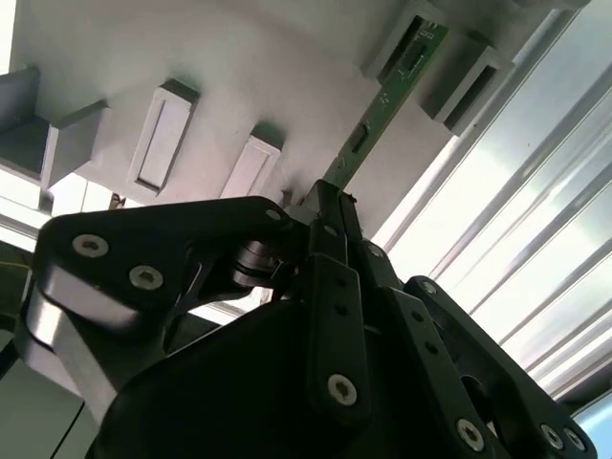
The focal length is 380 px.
Q: Distance from camera: which is greater, the point at (150, 368) or the point at (611, 244)?
A: The point at (611, 244)
Q: Depth to the point at (43, 397), please.
A: 134.5 centimeters
Q: Measure how much further back the point at (41, 55) is relative to the point at (316, 194).
A: 2.6 centimeters
Q: How far back from the lens is the point at (119, 89)?
A: 18.5 centimeters
